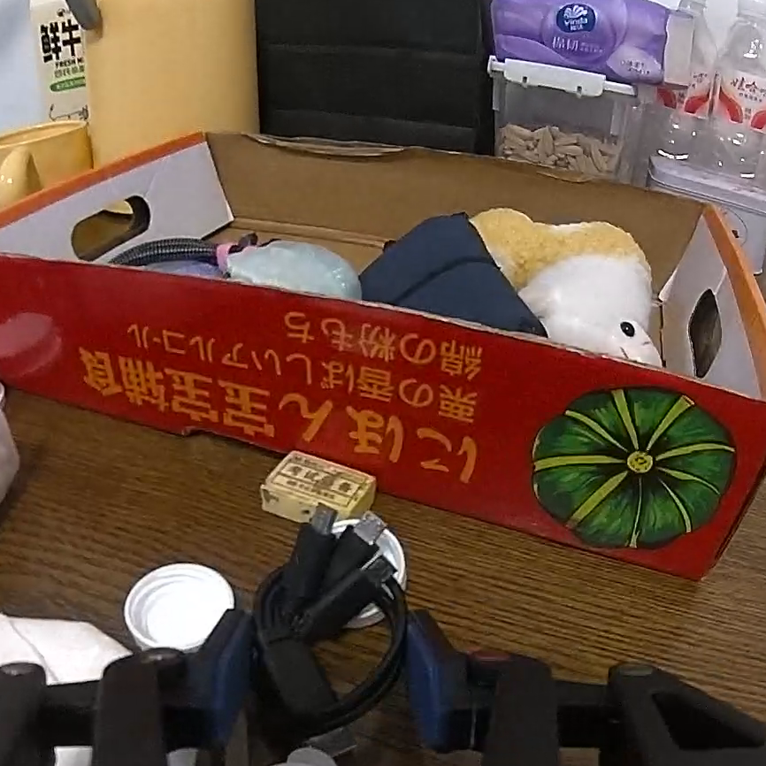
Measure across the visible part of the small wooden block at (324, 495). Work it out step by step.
Physical size: about 3.4 cm
Edges: (267, 477), (367, 510)
Size in pixels = sqrt((367 - 267)^2 + (510 - 477)^2) = 105 px
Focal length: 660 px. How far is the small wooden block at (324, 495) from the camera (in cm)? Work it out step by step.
Distance = focal length * physical size / size in pixels = 660 * 3.4 / 105 = 21.4 cm
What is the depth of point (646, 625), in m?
0.18
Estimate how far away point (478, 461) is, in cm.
19.4
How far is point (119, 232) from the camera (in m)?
0.35
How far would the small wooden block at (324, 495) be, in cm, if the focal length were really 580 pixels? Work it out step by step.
Distance = focal length * physical size / size in pixels = 580 * 3.4 / 105 = 18.8 cm
